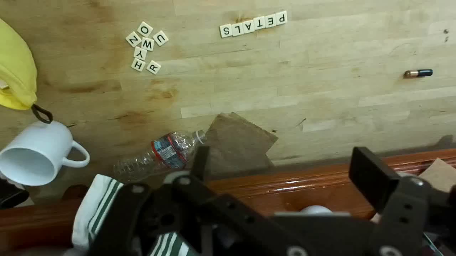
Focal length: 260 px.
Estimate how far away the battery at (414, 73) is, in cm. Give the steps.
True span ≈ 5.7 cm
Opposite edges: (404, 74), (432, 72)
Apparent span = √((432 − 404)² + (74 − 72)²) = 28 px
Distance from the camera = focal length × true span / apparent span = 260 × 5.7 / 28 = 52.9 cm
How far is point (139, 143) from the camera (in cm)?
53.6
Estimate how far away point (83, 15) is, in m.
0.400
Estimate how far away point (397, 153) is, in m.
0.643
